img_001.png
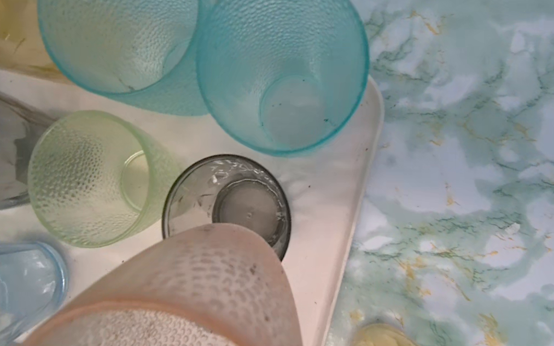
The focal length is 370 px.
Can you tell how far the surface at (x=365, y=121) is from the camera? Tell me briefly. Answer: Approximately 28.1 centimetres.
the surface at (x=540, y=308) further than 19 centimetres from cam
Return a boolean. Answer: True
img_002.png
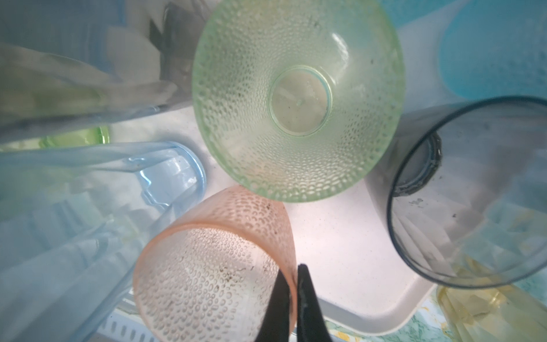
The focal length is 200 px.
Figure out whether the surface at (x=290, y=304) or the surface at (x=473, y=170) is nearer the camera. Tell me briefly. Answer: The surface at (x=290, y=304), I think.
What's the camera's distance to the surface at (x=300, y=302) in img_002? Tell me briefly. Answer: About 7.1 centimetres.
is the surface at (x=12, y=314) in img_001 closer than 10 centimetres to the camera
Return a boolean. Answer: False
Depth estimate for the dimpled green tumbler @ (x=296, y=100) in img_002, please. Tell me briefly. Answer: Roughly 14.3 centimetres from the viewpoint.
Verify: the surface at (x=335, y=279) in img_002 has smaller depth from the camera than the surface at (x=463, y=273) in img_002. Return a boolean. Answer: False
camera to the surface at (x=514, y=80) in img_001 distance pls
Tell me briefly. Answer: 27.9 centimetres, roughly.
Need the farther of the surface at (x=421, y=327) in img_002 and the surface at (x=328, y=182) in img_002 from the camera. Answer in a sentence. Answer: The surface at (x=421, y=327) in img_002, it's more distant.
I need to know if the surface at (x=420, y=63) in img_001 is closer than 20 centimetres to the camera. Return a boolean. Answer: False
